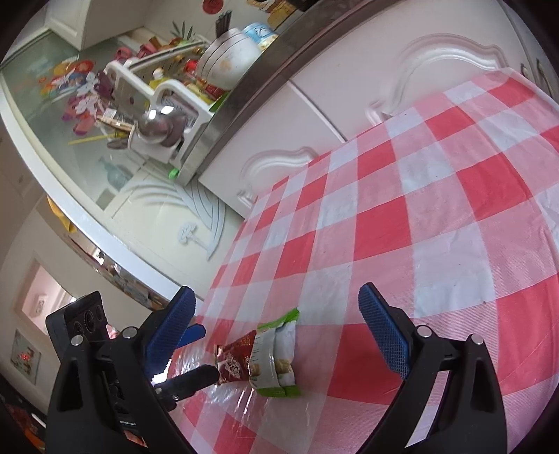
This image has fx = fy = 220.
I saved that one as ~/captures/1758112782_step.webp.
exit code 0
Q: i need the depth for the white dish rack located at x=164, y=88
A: Around 345 millimetres
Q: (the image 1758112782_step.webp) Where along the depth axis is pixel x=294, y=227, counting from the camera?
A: Around 292 millimetres
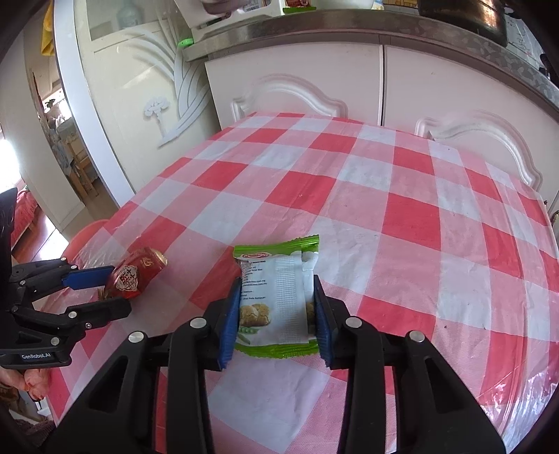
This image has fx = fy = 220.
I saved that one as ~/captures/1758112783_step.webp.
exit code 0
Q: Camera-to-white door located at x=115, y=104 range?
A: Around 323 millimetres
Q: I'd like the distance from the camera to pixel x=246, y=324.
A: Around 98 millimetres
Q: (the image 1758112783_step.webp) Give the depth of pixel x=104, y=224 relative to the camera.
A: Around 233 millimetres
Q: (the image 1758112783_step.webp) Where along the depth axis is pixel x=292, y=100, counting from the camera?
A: Around 359 millimetres
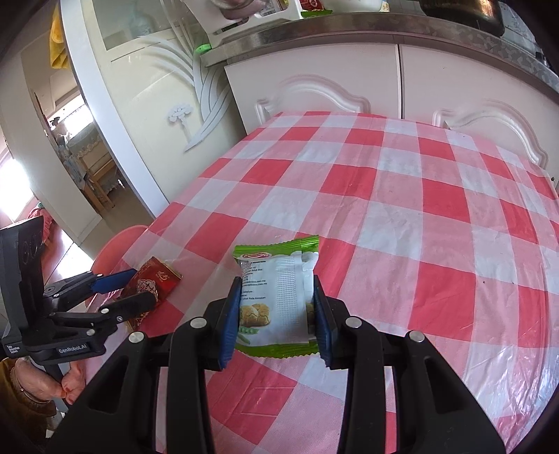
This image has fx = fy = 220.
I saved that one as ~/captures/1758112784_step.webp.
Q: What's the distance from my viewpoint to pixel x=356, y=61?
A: Around 273 millimetres
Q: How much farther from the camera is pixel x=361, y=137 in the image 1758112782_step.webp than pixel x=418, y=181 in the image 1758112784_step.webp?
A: 102 millimetres
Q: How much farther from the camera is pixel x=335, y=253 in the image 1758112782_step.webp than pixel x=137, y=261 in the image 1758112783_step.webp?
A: 56 millimetres
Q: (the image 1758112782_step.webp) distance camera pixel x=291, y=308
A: Around 199 millimetres
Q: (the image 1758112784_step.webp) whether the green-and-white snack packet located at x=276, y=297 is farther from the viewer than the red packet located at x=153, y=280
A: No
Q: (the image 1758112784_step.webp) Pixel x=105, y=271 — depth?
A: Around 376 millimetres
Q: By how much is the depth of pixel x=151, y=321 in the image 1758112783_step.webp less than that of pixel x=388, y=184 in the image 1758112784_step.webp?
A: 70 millimetres
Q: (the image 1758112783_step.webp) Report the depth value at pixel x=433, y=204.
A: Around 167 millimetres
